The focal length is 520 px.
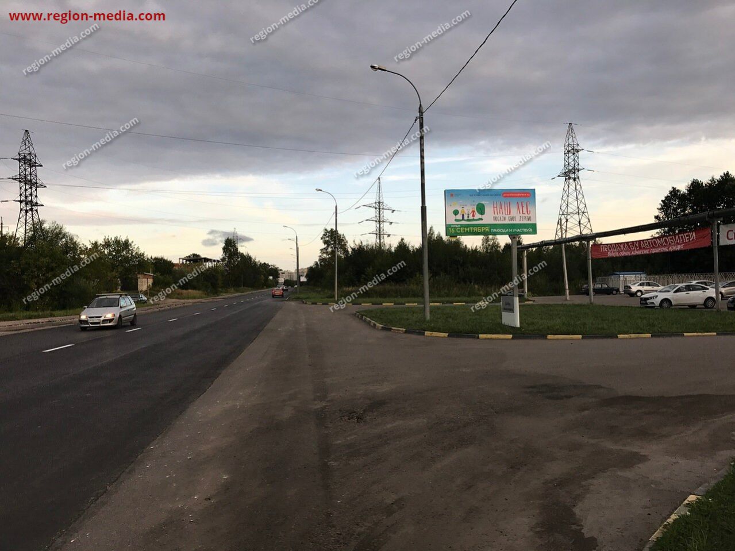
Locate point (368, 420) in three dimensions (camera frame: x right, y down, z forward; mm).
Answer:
(16, 1981, 7055)

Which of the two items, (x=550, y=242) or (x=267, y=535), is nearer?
(x=267, y=535)

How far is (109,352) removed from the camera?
1437 cm

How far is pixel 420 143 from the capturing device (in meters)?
21.3

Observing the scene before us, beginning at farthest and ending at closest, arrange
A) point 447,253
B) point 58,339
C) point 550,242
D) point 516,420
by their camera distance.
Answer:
point 447,253
point 550,242
point 58,339
point 516,420

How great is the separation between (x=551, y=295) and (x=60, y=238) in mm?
49988

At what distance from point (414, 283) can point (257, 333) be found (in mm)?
36183

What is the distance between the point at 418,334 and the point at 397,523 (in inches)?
570

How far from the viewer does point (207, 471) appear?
204 inches

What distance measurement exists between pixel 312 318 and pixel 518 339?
1439 centimetres

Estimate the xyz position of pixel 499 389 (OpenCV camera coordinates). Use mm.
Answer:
(2267, 1960, 8883)

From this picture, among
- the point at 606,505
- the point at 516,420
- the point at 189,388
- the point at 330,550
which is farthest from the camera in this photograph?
the point at 189,388

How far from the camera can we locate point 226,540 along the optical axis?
3.77 metres

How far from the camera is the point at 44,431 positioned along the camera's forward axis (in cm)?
659

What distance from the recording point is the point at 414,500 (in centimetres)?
444

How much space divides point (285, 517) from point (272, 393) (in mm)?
4838

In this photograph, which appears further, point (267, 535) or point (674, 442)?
point (674, 442)

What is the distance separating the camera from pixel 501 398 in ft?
26.9

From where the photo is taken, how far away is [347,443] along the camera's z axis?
607 centimetres

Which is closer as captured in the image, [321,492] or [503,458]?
[321,492]

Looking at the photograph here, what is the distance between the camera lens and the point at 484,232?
70.1ft

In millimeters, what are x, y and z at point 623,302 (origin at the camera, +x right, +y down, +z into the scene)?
(19276, 2036, 38875)

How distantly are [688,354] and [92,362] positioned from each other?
14383 mm
